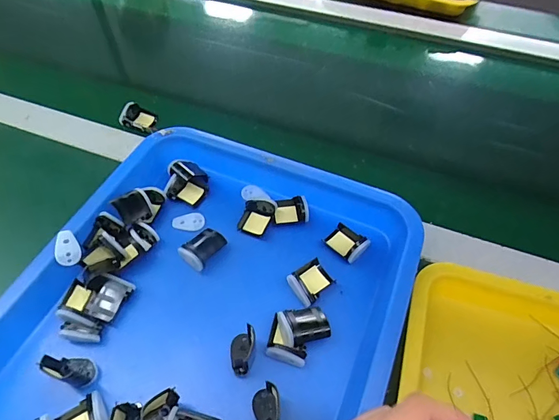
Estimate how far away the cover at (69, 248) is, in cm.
38.6
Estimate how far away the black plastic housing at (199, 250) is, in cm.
41.5
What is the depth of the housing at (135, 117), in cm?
55.6
